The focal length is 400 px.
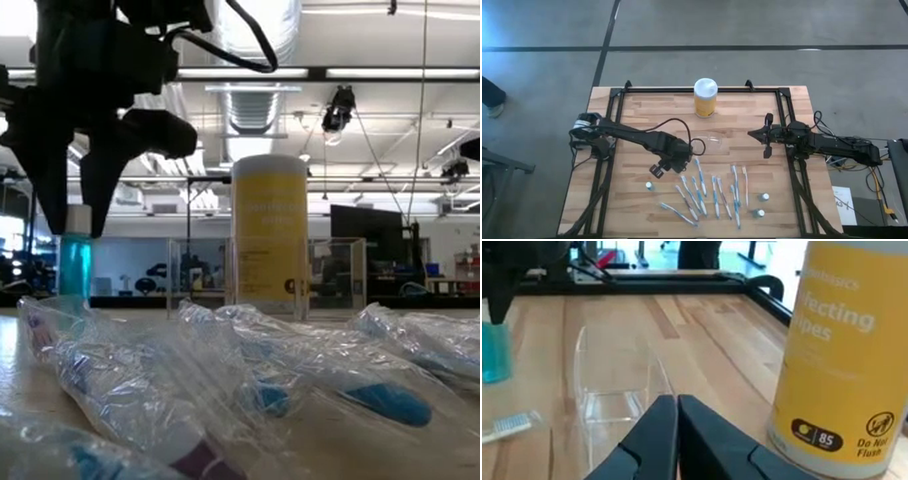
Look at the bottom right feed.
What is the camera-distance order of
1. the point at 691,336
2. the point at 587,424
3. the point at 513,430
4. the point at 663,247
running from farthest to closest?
1. the point at 663,247
2. the point at 691,336
3. the point at 587,424
4. the point at 513,430

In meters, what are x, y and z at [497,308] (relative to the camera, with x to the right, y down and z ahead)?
(-0.200, -0.052, 0.381)

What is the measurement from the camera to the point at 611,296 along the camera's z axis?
0.708m

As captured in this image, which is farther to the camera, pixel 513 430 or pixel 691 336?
pixel 691 336

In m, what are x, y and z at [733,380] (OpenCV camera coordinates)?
(0.043, 0.023, 0.477)

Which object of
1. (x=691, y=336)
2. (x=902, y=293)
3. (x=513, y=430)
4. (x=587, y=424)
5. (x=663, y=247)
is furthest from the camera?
(x=663, y=247)

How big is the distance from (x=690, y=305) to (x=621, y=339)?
0.194 m

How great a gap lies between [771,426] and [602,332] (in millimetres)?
292

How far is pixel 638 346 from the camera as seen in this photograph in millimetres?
533

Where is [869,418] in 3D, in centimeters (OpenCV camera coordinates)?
(12.9, 4.3, 31.8)

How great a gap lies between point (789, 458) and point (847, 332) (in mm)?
126

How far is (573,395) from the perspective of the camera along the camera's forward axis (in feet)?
1.347

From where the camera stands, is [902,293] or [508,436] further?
[508,436]

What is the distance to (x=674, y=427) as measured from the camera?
0.084 m

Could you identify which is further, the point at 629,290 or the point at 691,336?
the point at 629,290

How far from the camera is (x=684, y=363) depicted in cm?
50.3

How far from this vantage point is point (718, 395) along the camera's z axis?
445 millimetres

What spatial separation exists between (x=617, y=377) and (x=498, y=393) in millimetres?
130

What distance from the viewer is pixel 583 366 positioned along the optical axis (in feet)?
1.535

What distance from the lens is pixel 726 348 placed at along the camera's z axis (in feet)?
1.831

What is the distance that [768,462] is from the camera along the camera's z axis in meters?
0.071

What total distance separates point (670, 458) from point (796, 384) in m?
0.280

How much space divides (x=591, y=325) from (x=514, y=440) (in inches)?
10.91
